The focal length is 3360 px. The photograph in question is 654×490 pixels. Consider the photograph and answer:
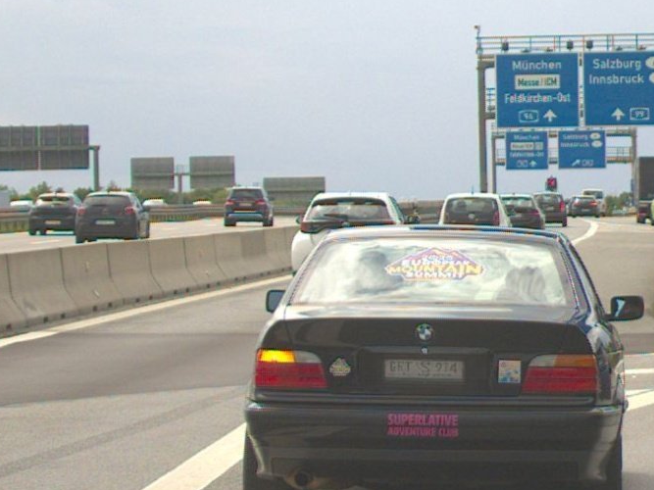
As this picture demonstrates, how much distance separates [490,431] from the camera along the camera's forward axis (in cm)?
1383

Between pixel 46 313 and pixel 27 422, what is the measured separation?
50.4 feet

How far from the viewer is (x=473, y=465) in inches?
548

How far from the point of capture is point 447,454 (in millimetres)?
13756

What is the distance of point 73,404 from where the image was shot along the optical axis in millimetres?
23400

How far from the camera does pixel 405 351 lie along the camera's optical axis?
45.8ft

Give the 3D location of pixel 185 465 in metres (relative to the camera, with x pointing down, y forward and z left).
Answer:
(1.21, 18.59, 0.78)

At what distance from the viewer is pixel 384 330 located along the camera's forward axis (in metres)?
14.0

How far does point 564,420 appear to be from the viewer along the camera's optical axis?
45.6ft

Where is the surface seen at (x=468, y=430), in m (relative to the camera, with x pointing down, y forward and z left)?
(0.76, 13.76, -0.58)

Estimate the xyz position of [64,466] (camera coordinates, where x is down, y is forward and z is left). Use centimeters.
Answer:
(121, 1852, 143)

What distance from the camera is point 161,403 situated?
929 inches

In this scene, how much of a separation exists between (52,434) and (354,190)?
30342 millimetres

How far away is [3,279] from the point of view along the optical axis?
1387 inches
